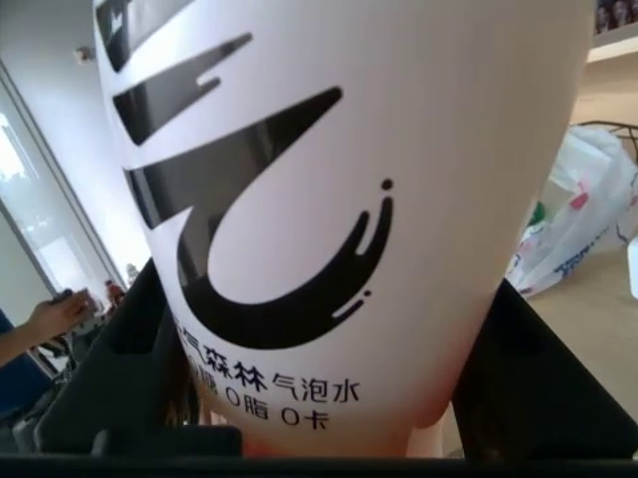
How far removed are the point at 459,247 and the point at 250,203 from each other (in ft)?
0.10

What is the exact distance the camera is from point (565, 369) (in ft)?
0.26

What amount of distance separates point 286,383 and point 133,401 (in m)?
0.03

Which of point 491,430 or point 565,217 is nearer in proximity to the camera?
point 491,430

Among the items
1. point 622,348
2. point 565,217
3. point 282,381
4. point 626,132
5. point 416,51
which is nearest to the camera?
point 416,51

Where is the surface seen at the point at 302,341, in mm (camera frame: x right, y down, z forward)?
(-3, 16, 66)

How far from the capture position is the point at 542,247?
1.470 ft

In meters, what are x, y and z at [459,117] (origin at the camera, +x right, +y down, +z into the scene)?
(0.016, -0.014, 0.051)

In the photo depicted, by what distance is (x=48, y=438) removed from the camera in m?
0.06

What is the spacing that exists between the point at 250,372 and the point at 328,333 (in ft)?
0.05

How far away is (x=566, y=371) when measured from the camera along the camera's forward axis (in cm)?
7.9

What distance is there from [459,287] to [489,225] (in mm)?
10

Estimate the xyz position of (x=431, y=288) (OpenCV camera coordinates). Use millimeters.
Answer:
(16, 7, 64)

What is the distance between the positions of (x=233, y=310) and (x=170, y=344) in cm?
2.4

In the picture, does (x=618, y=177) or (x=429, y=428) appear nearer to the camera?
(x=429, y=428)

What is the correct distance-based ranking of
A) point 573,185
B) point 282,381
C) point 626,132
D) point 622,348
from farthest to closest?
point 626,132 → point 573,185 → point 622,348 → point 282,381

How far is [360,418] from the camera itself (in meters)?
0.08

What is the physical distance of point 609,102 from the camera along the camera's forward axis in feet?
2.61

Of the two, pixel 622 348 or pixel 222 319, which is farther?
pixel 622 348

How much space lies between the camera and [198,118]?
5.1 cm

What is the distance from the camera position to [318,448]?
79mm

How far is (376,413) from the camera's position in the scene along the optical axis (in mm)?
76
